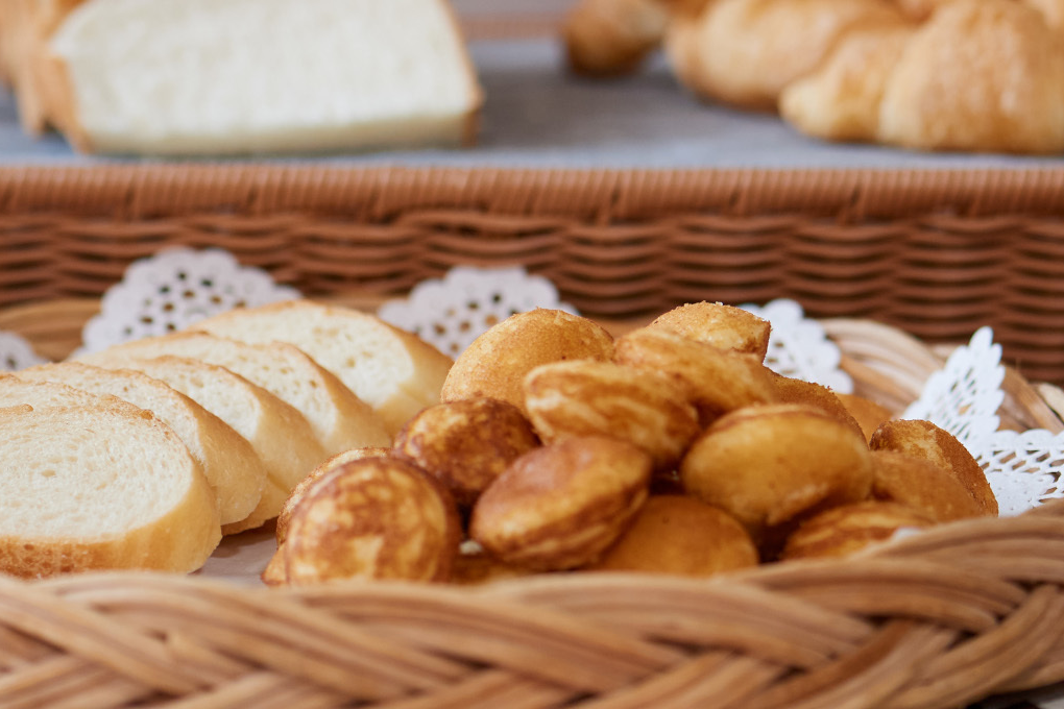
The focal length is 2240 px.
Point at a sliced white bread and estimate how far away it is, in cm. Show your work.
Position in the image: (264, 64)
Edge pixels: (30, 76), (464, 51)
Size in the image = √((464 - 30)² + (76 - 51)²) = 435 px
Physical size ≈ 12.8 cm
Depth = focal length × physical size / size in the image = 2240 × 12.8 / 435 = 65.9 cm
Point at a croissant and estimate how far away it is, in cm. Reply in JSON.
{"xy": [975, 87], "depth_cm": 63.8}
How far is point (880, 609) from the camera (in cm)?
40.0
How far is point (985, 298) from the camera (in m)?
0.61
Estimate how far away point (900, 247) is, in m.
0.61
